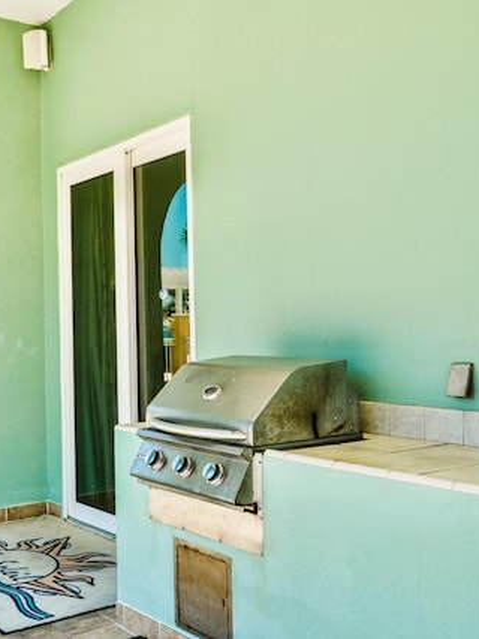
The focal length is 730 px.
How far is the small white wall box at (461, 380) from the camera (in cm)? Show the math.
Endpoints: (459, 362), (459, 398)
Physical size ≈ 12.1 cm
Apparent size = 398 - 362 = 36 px
Distance = focal length · physical size / apparent size = 730 · 12.1 / 36 = 245.4 cm
